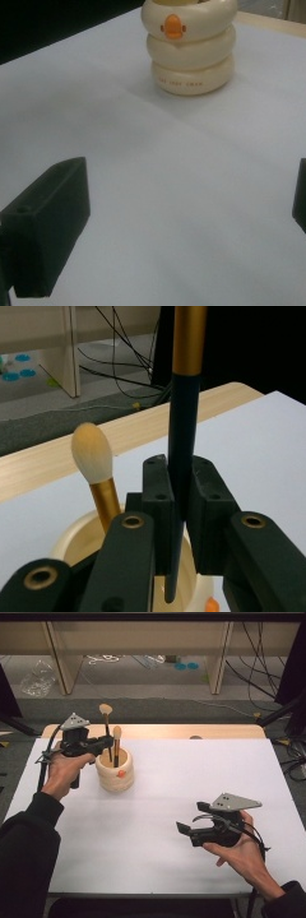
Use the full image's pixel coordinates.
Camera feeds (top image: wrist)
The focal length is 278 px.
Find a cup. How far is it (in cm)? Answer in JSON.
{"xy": [189, 48], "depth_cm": 28.2}
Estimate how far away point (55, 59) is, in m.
0.447
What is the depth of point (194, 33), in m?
0.269
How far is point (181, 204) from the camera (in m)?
0.222
